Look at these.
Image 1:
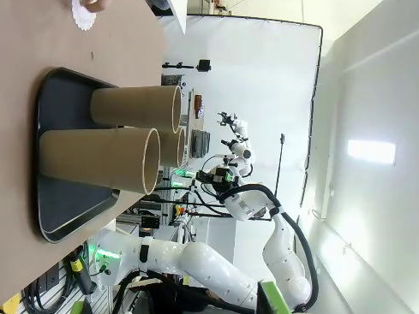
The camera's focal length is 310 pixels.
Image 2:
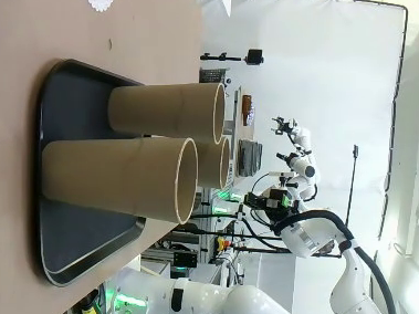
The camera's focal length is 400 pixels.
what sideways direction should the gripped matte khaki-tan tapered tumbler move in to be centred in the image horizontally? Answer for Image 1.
right

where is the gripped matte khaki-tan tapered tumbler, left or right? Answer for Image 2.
left

